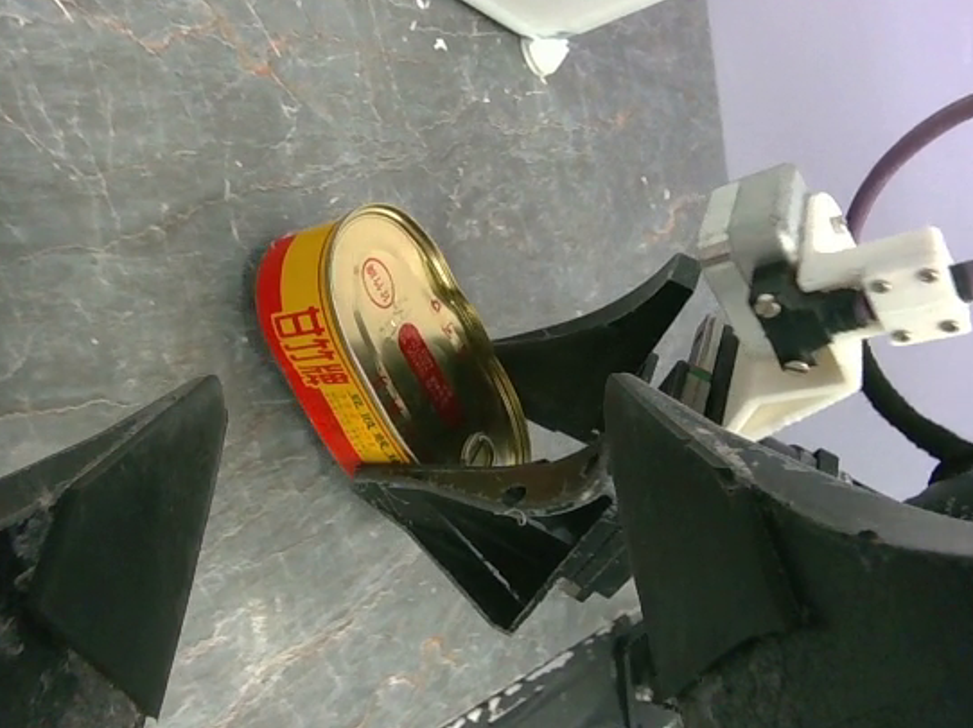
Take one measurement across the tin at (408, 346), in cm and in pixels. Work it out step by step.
Physical size: about 8.2 cm
Edge pixels: (301, 401), (476, 313)
Apparent size = sqrt((476 - 301)^2 + (401 - 313)^2) = 196 px
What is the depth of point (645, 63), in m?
0.627
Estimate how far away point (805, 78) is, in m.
0.744
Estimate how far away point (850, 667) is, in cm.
6.4
